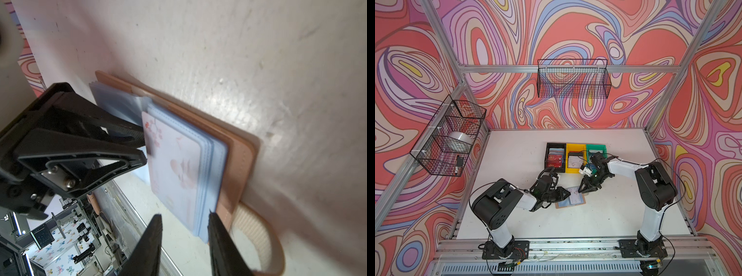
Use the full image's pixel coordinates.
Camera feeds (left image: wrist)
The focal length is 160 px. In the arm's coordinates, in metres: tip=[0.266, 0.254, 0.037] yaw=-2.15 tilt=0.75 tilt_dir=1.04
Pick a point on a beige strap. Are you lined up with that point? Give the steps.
Beige strap: pixel (259, 236)
Where the gripper would land if it went straight down: (213, 195)
Offset right in the image ~ 0.033 m
Offset up in the image ~ -0.011 m
Image right, in the arm's axes = (cos(yaw), sin(yaw)) = (cos(-2.15), sin(-2.15)) = (-0.547, -0.837)
Image up, in the arm's axes = (-sin(yaw), cos(yaw)) = (0.837, -0.547)
Move = offset right * image right + offset up * image up = 0.033 * (-0.547, -0.837) + (-0.011) * (0.837, -0.547) = (-0.027, -0.022) m
Goal = tip + move = (0.266, 0.254) + (-0.027, -0.022) = (0.239, 0.232) m
Distance to move = sqrt((-0.027)**2 + (-0.022)**2) = 0.035 m
Lined up (within 0.02 m)? 0.035 >= 0.02, so no
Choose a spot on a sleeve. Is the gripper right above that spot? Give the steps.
Sleeve: pixel (214, 160)
Where the gripper would land if it went straight down: (213, 195)
Offset right in the image ~ -0.001 m
Offset up in the image ~ 0.028 m
Image right, in the arm's axes = (cos(yaw), sin(yaw)) = (cos(-2.15), sin(-2.15)) = (-0.547, -0.837)
Image up, in the arm's axes = (-sin(yaw), cos(yaw)) = (0.837, -0.547)
Move = offset right * image right + offset up * image up = -0.001 * (-0.547, -0.837) + 0.028 * (0.837, -0.547) = (0.024, -0.014) m
Goal = tip + move = (0.266, 0.254) + (0.024, -0.014) = (0.290, 0.240) m
Distance to move = sqrt(0.024**2 + (-0.014)**2) = 0.028 m
Lined up (within 0.02 m)? 0.028 >= 0.02, so no
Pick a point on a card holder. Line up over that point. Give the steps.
Card holder: pixel (238, 155)
Where the gripper would land if it went straight down: (213, 195)
Offset right in the image ~ 0.012 m
Offset up in the image ~ 0.037 m
Image right, in the arm's axes = (cos(yaw), sin(yaw)) = (cos(-2.15), sin(-2.15)) = (-0.547, -0.837)
Image up, in the arm's axes = (-sin(yaw), cos(yaw)) = (0.837, -0.547)
Move = offset right * image right + offset up * image up = 0.012 * (-0.547, -0.837) + 0.037 * (0.837, -0.547) = (0.024, -0.030) m
Goal = tip + move = (0.266, 0.254) + (0.024, -0.030) = (0.290, 0.224) m
Distance to move = sqrt(0.024**2 + (-0.030)**2) = 0.038 m
Lined up before the move (within 0.02 m)? 0.038 >= 0.02, so no
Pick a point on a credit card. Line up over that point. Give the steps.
Credit card: pixel (176, 160)
Where the gripper would land if it went straight down: (213, 195)
Offset right in the image ~ -0.033 m
Offset up in the image ~ 0.011 m
Image right, in the arm's axes = (cos(yaw), sin(yaw)) = (cos(-2.15), sin(-2.15)) = (-0.547, -0.837)
Image up, in the arm's axes = (-sin(yaw), cos(yaw)) = (0.837, -0.547)
Move = offset right * image right + offset up * image up = -0.033 * (-0.547, -0.837) + 0.011 * (0.837, -0.547) = (0.027, 0.022) m
Goal = tip + move = (0.266, 0.254) + (0.027, 0.022) = (0.293, 0.276) m
Distance to move = sqrt(0.027**2 + 0.022**2) = 0.035 m
Lined up before the move (within 0.02 m)? 0.035 >= 0.02, so no
